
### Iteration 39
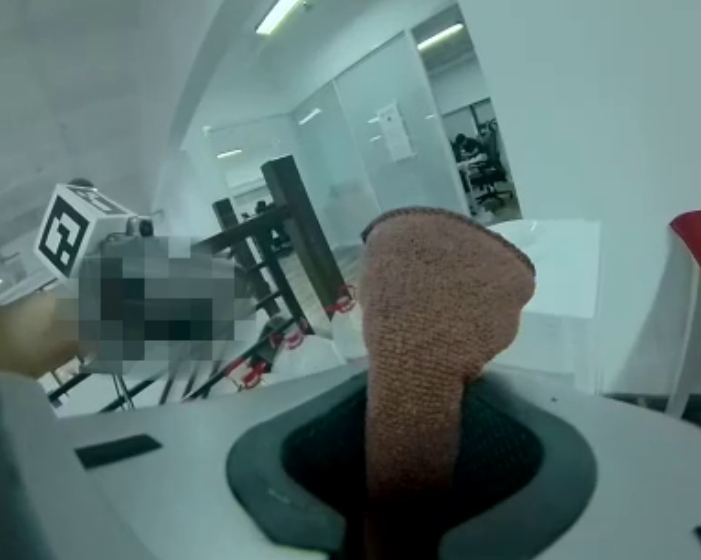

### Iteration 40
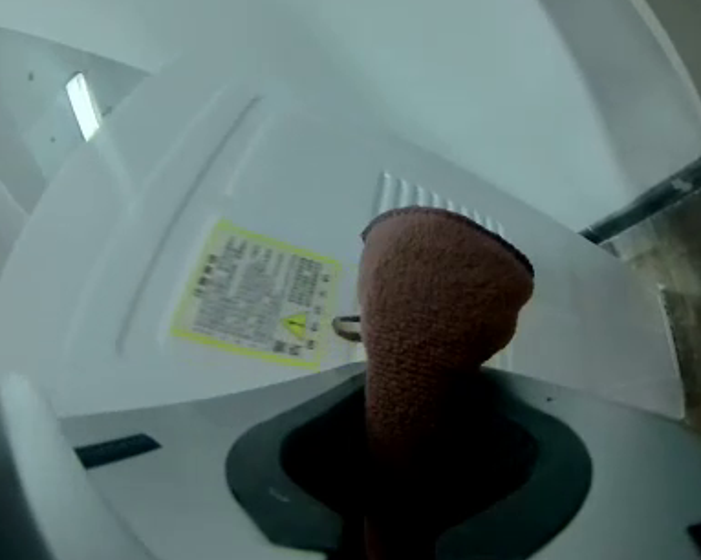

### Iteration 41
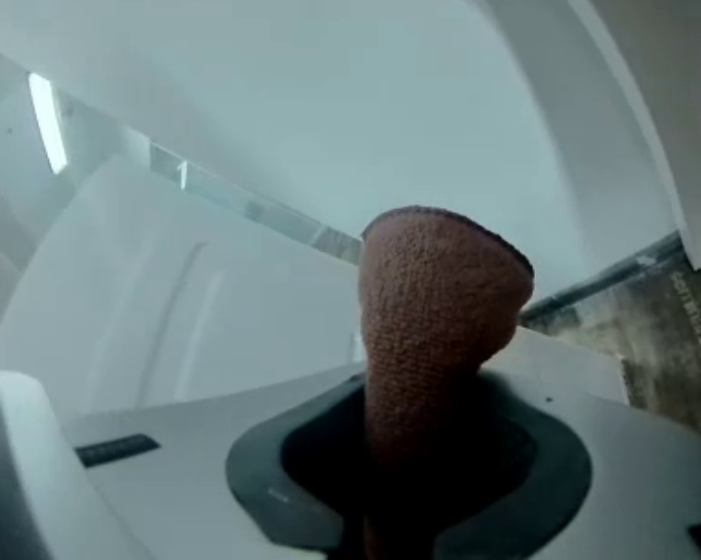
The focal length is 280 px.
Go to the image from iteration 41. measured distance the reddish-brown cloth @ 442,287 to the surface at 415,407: 37 millimeters.
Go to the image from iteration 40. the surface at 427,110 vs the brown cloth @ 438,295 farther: The surface at 427,110.
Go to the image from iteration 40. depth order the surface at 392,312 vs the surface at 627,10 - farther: The surface at 627,10.
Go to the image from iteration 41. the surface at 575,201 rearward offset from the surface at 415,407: 216 millimeters.
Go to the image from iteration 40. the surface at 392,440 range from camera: 86 millimeters.
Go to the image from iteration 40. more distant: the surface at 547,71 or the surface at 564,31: The surface at 547,71.
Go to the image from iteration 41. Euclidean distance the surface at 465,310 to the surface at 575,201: 377 millimeters.
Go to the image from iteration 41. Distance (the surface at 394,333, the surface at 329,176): 312 millimeters.
